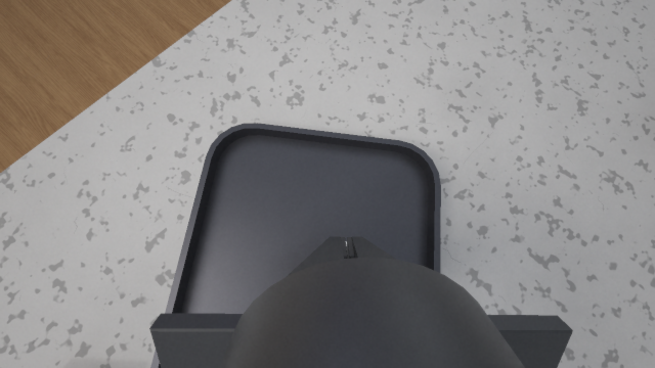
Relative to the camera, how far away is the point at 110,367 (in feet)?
0.555

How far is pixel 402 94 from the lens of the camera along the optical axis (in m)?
0.228

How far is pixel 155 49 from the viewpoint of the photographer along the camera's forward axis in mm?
1135

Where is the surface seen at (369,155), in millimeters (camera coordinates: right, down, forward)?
(34, -23, 209)

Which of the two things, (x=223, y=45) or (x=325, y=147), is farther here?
(x=223, y=45)

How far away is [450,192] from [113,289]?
0.840ft

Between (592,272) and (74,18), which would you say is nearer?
(592,272)

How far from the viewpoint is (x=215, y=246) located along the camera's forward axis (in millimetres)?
188

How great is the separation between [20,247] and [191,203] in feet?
0.397

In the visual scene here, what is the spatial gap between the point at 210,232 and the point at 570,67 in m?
0.343

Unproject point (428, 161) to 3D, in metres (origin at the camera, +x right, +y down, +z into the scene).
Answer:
(0.076, -0.017, 0.196)

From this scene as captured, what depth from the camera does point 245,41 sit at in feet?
0.782

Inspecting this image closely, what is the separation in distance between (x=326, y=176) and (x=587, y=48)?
277mm

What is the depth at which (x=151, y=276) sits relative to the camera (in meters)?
0.184

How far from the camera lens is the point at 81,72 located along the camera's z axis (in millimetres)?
1097

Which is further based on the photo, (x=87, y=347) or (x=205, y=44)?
(x=205, y=44)

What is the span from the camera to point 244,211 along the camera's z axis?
0.639 ft
